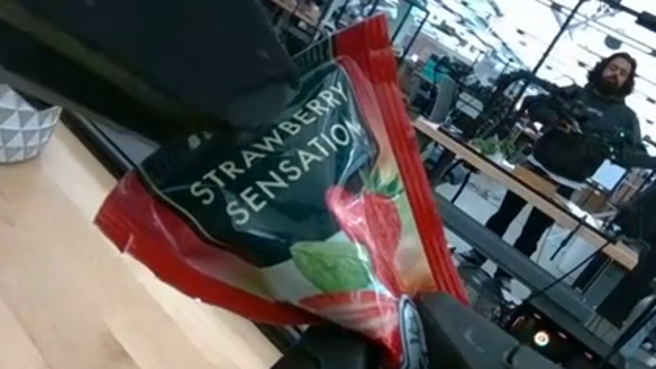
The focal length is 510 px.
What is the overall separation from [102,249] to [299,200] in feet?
1.172

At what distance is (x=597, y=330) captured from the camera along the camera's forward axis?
6.970 feet

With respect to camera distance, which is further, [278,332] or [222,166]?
[278,332]

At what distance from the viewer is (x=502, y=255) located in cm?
214.6

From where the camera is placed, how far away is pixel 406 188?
4.14 inches

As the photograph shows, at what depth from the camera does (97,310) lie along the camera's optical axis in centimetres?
33.8

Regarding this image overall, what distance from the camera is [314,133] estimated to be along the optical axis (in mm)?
94

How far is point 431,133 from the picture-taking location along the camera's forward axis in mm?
2445

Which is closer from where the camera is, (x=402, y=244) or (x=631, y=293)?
(x=402, y=244)

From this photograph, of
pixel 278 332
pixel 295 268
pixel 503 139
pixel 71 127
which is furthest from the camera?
pixel 503 139

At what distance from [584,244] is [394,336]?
8.839ft

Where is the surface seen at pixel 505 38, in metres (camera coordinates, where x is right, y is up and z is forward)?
(1.596, 1.306, 4.545)

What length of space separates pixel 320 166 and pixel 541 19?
191.55 inches

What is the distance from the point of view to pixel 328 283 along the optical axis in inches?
3.25

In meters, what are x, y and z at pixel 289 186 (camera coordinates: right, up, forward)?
(-0.007, -0.001, 0.089)

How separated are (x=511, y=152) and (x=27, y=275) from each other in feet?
8.356

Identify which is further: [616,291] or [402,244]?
[616,291]

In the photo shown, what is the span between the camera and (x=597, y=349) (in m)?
1.939

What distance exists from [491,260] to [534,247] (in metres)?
0.593

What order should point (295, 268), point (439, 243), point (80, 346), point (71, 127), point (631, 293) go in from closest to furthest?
point (295, 268) → point (439, 243) → point (80, 346) → point (71, 127) → point (631, 293)

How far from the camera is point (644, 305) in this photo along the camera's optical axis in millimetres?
2397

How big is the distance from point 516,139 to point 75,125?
251.7 centimetres

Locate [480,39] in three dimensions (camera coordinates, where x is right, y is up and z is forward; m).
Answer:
(1.401, 1.319, 4.651)
